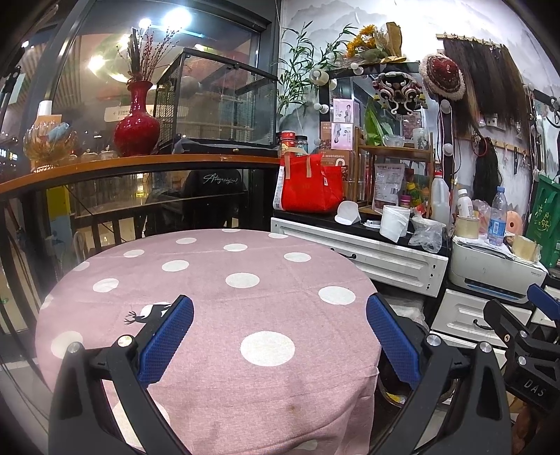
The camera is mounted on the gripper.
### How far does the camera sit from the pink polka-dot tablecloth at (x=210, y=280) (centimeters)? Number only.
43.1

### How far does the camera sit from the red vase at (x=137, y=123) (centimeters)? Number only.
68.6

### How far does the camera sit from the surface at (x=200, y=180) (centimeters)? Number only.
139.8

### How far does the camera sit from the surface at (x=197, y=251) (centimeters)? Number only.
58.5

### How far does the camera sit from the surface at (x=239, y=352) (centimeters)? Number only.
24.5

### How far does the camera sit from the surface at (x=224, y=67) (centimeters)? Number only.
80.7

